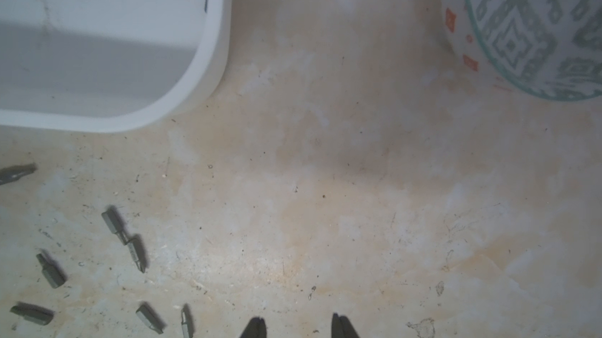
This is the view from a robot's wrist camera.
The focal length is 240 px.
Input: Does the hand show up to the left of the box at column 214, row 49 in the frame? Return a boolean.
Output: False
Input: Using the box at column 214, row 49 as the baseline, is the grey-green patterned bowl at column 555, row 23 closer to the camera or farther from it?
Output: Farther.
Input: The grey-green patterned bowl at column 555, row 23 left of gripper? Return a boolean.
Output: False
